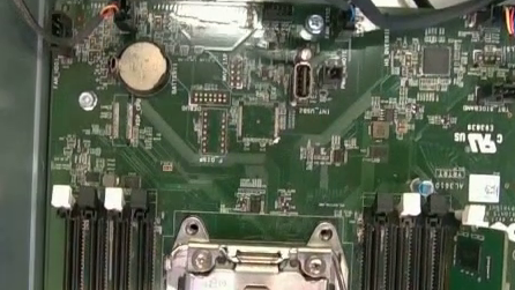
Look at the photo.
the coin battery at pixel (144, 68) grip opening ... 2.2cm
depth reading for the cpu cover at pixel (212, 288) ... 18.6cm
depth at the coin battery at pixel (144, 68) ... 18.7cm
